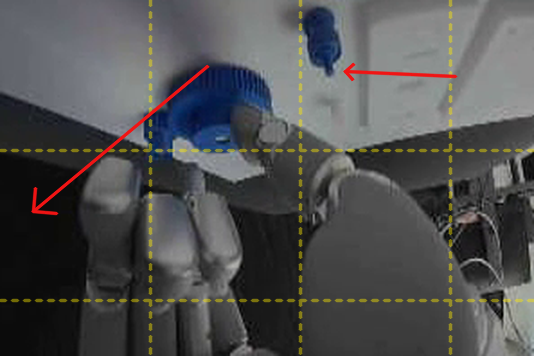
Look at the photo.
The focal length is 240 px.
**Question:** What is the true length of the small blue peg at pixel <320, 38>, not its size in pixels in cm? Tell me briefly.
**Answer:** 2.4 cm, roughly.

